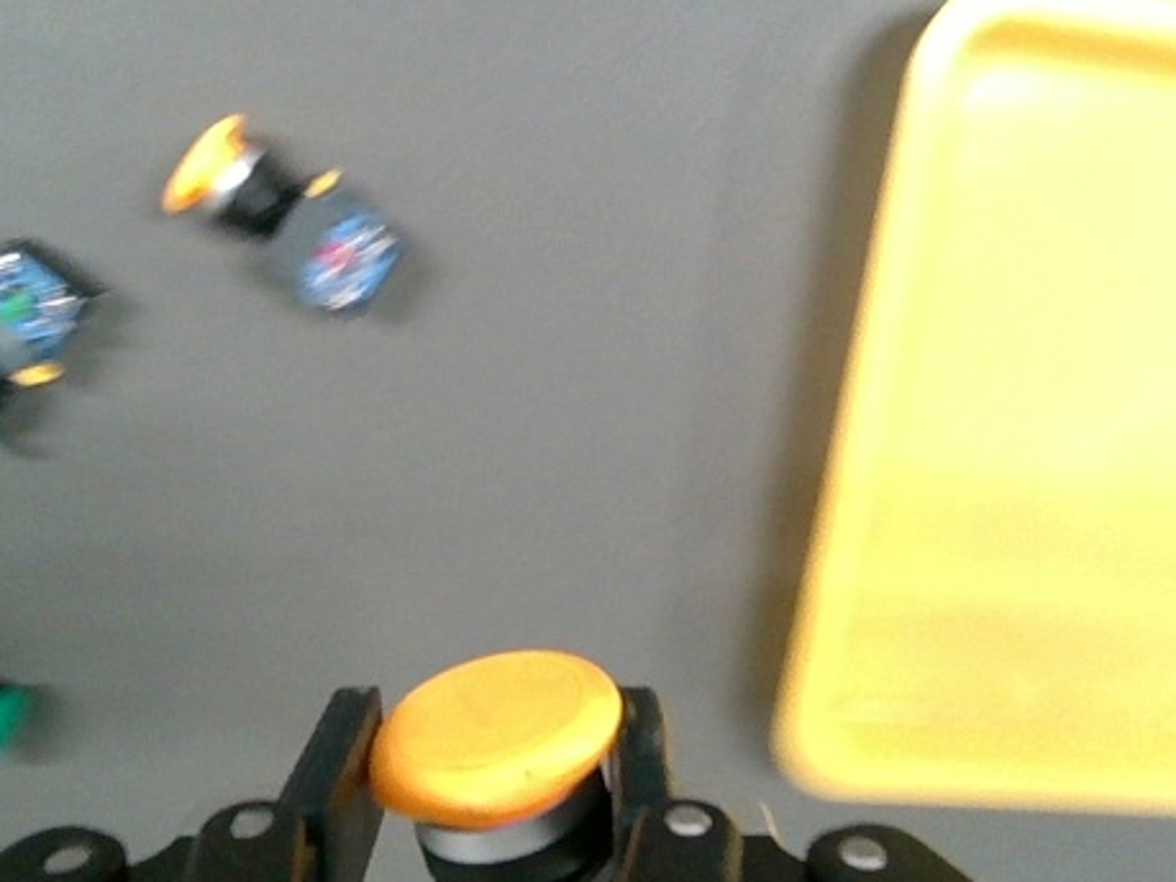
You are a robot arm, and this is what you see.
- Can you tell whether the yellow button at (x=506, y=732) is broader than 1.8 centimeters? Format: JSON
- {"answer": true}
- Now find how far the yellow button at (x=506, y=732) is from the yellow tray at (x=1074, y=598). (in centimeters) Roughly is fine. Format: JSON
- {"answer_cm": 39}
- What's the z-distance of the yellow button at (x=506, y=732) from the camera? (in centimeters) Roughly is fine. Format: JSON
- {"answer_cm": 15}
